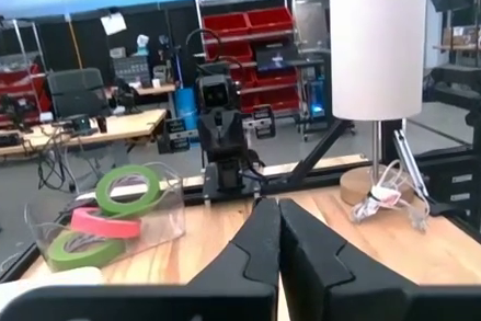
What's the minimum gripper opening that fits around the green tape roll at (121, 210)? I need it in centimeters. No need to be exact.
12 cm.
